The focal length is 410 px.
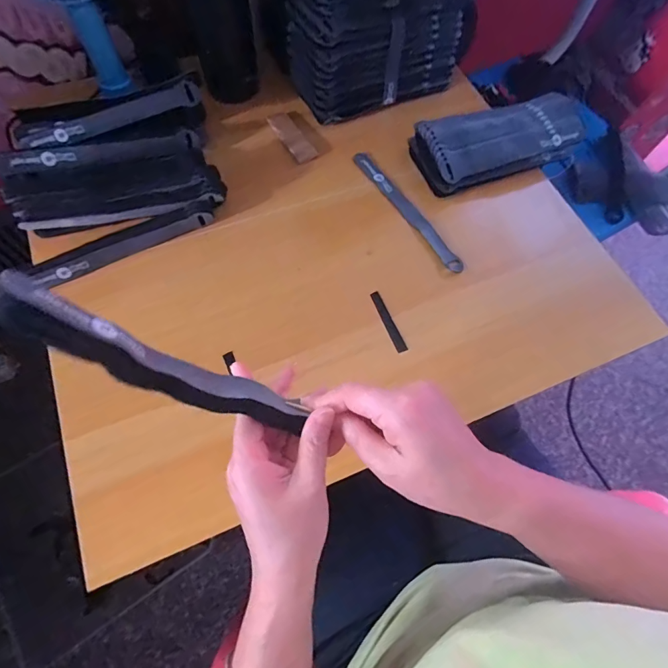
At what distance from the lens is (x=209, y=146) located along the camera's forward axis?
54.2 cm

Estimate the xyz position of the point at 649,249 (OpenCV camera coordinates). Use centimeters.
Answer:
(88.9, -23.8, 115.7)

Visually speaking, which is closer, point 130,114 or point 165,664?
point 130,114

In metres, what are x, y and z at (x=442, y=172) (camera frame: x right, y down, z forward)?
(0.129, -0.192, 0.488)

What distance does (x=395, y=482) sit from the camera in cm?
25.6

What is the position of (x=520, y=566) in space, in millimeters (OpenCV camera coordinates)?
(167, 208, 368)

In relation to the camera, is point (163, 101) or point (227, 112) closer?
point (163, 101)

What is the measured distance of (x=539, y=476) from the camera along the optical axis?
0.290m

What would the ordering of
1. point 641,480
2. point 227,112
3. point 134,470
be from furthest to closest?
point 641,480, point 227,112, point 134,470

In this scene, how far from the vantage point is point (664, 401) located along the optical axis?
3.452 ft

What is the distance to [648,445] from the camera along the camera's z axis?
991 mm

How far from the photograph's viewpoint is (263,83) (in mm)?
577

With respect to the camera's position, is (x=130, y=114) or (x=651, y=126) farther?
(x=651, y=126)

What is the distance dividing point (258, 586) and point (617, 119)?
1.447 metres

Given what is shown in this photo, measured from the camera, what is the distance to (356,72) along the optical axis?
51.5cm

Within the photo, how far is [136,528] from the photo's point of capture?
0.336 meters

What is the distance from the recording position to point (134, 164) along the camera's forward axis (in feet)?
1.471

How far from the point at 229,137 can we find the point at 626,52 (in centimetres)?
115.1

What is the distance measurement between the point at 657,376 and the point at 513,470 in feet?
3.500

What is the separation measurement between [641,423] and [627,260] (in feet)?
1.624

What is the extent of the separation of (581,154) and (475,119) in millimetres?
295

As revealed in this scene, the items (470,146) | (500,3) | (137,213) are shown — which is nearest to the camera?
(137,213)

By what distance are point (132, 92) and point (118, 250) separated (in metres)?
0.257
